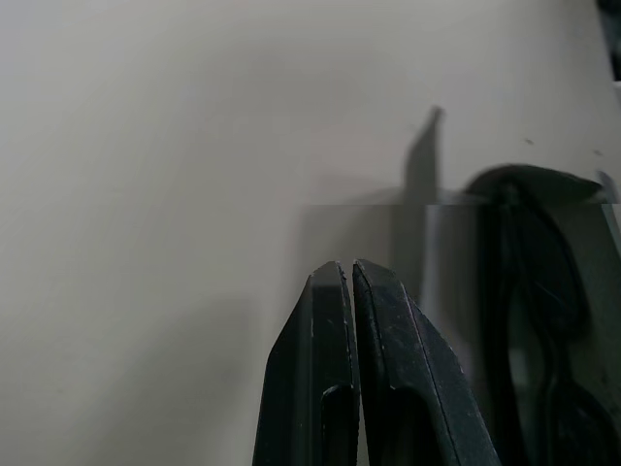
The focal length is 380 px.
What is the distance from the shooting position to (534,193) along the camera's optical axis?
6.18 inches

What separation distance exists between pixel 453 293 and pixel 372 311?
8.0 centimetres

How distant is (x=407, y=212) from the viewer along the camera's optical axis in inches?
5.92

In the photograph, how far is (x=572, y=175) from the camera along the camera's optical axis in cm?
16.9

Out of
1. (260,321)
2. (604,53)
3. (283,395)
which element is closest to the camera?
(283,395)

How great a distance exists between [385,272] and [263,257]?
63 millimetres

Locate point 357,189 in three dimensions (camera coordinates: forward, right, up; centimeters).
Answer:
(15.3, 2.0, 1.9)

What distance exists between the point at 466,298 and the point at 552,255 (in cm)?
4.4

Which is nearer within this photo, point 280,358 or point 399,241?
point 280,358

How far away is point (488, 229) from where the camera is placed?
0.15 metres

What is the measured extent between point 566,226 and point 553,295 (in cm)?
3.2

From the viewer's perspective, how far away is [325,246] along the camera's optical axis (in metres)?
0.14

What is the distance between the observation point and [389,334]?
0.216 feet

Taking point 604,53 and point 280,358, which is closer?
point 280,358

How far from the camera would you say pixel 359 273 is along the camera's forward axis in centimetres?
8.5

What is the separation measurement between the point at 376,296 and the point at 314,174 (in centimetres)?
8.8

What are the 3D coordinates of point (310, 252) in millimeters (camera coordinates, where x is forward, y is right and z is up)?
(140, 1, -6)

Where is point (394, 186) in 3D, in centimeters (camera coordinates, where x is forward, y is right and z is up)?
(15.4, 3.5, 2.0)

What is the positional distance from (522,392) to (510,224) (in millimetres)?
63

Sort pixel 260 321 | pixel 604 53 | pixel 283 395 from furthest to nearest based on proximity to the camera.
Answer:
pixel 604 53
pixel 260 321
pixel 283 395

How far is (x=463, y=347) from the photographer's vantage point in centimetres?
13.3

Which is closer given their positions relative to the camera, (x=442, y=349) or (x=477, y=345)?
(x=442, y=349)

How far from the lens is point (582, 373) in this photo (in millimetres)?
136
